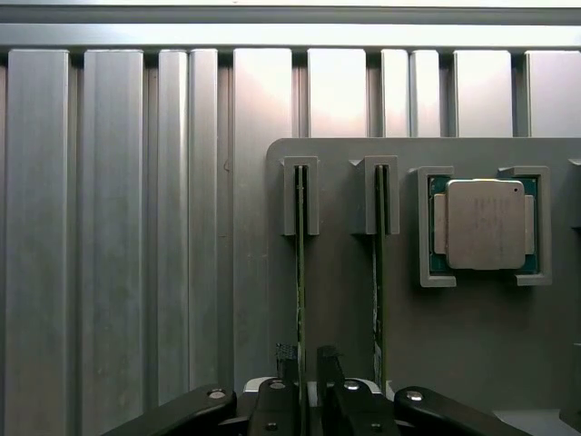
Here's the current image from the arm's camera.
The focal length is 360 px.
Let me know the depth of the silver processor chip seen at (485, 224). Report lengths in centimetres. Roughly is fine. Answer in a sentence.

Along the camera's viewing axis, the silver processor chip seen at (485, 224) is 17 cm out.

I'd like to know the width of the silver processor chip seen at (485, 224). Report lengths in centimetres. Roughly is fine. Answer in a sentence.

The width of the silver processor chip seen at (485, 224) is 4 cm.

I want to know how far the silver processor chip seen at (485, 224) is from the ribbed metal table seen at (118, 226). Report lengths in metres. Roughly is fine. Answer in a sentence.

The silver processor chip seen at (485, 224) and the ribbed metal table seen at (118, 226) sit about 0.18 m from each other.

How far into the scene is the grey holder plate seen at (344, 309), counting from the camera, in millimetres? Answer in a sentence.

Looking through the camera, the grey holder plate seen at (344, 309) is about 180 mm away.

